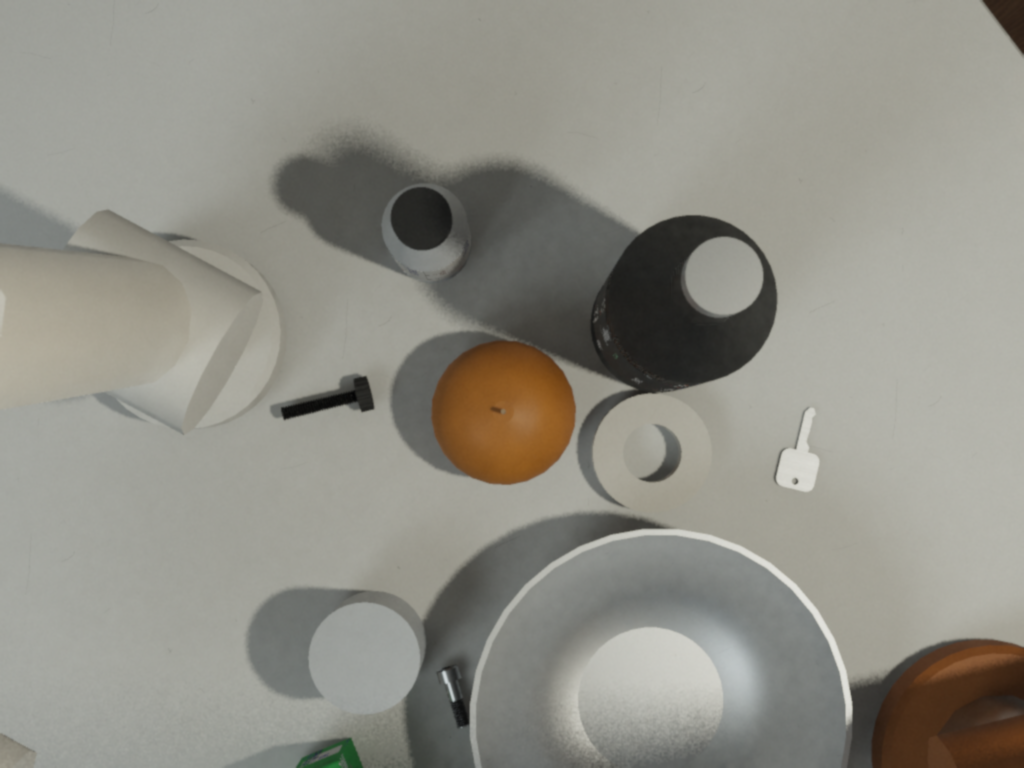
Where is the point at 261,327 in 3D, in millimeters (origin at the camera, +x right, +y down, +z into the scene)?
(-134, -30, 944)

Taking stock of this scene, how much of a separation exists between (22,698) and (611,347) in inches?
15.32

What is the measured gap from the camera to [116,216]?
0.84m

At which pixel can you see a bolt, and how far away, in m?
(334,401), 0.966 m

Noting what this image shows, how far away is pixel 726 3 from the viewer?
98.5 cm

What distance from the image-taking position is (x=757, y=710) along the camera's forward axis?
0.96 meters

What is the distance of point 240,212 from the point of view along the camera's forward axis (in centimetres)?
98.1

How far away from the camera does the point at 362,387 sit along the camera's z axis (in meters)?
0.96

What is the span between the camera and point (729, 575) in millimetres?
939

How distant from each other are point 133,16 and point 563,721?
1.505 ft

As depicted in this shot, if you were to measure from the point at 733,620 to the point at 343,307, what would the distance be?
0.903 feet

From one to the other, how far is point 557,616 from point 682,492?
0.313 feet

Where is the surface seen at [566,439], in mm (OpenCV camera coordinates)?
(29, 29, 928)

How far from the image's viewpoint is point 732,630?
3.158 ft

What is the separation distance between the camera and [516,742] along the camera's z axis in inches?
37.18
